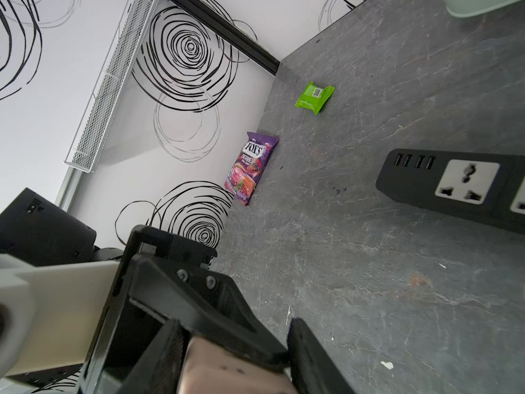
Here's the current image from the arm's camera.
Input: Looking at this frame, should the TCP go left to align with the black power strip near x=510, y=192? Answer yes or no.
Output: no
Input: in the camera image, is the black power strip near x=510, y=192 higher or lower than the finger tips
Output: higher
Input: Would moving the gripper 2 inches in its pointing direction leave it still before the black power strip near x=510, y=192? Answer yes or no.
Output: yes
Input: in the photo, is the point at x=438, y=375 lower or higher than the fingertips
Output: lower
